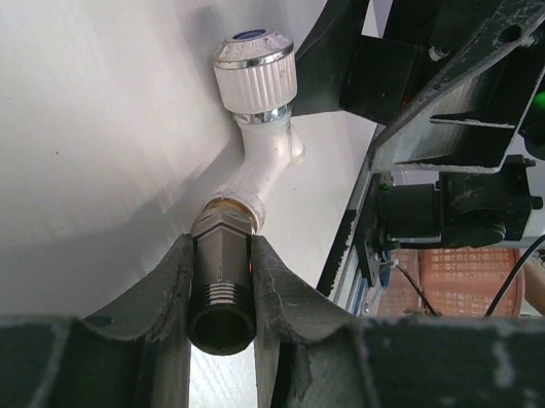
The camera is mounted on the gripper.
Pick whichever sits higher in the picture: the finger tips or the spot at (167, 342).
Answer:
The finger tips
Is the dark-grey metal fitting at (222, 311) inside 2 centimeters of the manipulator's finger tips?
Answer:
No
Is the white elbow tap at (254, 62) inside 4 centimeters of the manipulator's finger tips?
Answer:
No
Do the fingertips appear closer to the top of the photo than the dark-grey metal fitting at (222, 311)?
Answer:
Yes
